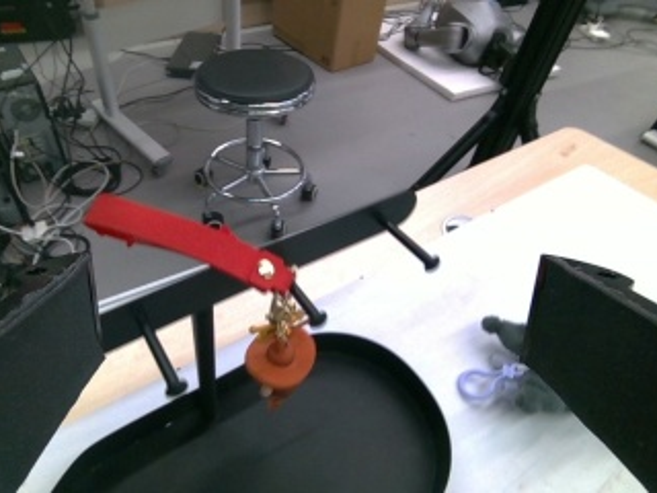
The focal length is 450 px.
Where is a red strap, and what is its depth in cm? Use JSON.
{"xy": [124, 220], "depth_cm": 21.3}
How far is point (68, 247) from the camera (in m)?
1.289
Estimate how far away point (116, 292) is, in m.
1.202
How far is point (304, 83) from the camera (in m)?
1.123
